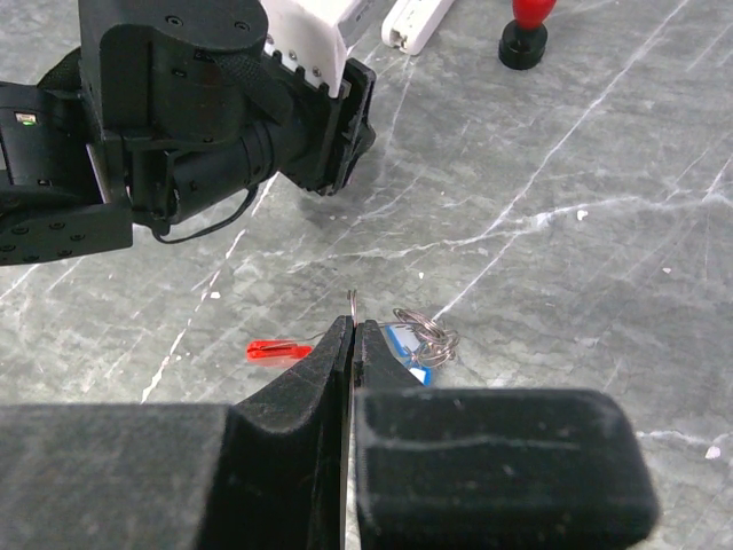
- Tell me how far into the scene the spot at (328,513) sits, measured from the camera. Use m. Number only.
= 0.072
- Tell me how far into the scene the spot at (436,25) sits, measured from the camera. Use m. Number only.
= 0.435
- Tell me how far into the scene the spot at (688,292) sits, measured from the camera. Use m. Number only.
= 0.342
